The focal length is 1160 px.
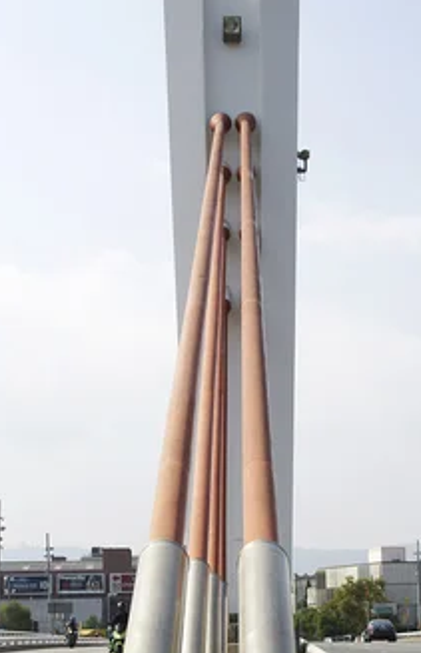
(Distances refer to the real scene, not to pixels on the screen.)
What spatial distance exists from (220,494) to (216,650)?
5.89 meters

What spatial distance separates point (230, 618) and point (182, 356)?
1985cm

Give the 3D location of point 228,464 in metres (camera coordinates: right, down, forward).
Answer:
(0.43, 3.29, 27.57)

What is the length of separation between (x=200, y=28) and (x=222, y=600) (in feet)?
41.7

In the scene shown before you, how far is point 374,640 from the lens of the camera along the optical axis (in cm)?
6499

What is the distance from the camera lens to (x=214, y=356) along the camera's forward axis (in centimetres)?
1450

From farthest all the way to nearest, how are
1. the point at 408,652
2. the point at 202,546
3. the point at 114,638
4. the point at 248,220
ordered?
the point at 408,652
the point at 114,638
the point at 248,220
the point at 202,546

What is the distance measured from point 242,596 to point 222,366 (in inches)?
493

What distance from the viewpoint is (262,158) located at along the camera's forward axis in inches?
990

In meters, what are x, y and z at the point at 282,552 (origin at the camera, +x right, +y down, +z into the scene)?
(0.46, 1.43, 7.27)

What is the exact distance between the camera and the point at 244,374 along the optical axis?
32.2ft

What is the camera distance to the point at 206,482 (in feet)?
48.4

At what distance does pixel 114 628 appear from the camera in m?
23.7

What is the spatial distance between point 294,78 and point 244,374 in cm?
1670

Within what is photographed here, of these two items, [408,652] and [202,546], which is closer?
[202,546]

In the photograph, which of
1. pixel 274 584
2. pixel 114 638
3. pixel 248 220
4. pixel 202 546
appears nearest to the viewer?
pixel 274 584

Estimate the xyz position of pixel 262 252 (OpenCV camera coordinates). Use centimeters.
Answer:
(119, -168, 2695)

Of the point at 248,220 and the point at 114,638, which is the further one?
the point at 114,638

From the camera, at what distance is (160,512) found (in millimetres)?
7793

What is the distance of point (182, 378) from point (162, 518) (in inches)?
75.0

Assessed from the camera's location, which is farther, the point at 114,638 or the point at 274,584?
the point at 114,638

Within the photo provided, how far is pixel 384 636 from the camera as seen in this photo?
63297 mm

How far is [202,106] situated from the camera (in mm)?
25613
